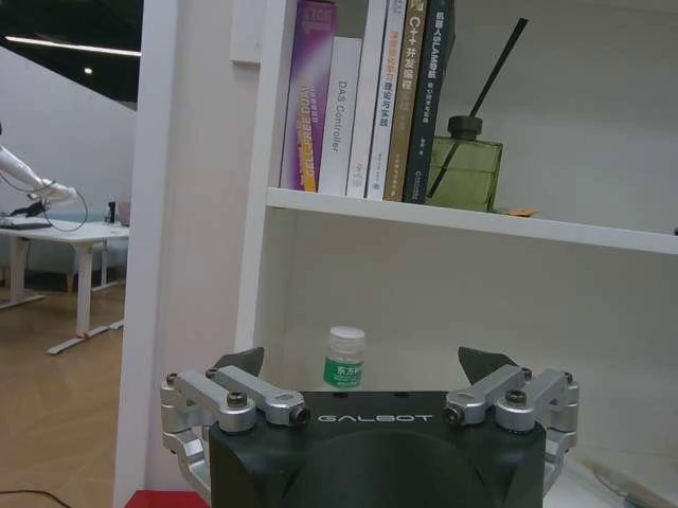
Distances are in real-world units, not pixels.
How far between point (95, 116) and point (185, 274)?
473.9 cm

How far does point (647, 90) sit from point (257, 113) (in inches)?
22.85

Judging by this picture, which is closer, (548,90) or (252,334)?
(252,334)

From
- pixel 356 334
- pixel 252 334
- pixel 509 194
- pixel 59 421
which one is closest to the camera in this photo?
pixel 252 334

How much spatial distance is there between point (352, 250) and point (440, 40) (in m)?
0.317

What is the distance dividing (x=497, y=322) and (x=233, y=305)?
0.420 m

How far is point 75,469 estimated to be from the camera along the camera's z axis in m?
1.567

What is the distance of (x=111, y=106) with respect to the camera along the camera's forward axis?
4.684 metres

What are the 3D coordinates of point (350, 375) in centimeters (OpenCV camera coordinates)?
(1.1, 12.3, 44.3)

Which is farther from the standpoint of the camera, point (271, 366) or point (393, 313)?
point (393, 313)

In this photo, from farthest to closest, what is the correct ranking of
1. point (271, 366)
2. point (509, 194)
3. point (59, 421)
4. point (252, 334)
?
point (59, 421) → point (509, 194) → point (271, 366) → point (252, 334)

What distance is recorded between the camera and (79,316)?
8.992ft

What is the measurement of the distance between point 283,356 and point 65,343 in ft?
8.789

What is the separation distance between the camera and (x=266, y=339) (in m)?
0.506

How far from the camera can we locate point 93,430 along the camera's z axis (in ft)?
5.984

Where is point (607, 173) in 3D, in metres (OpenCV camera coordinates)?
(0.402, -0.131, 0.622)

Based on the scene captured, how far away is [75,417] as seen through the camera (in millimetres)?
1914

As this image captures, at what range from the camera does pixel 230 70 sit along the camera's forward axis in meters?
0.629

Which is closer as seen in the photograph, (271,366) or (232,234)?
(271,366)

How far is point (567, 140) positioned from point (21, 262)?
3.841 metres

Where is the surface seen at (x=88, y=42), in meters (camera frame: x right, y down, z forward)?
(-3.387, -2.928, 5.581)

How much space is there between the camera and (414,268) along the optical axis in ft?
2.132

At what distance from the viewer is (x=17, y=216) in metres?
2.696
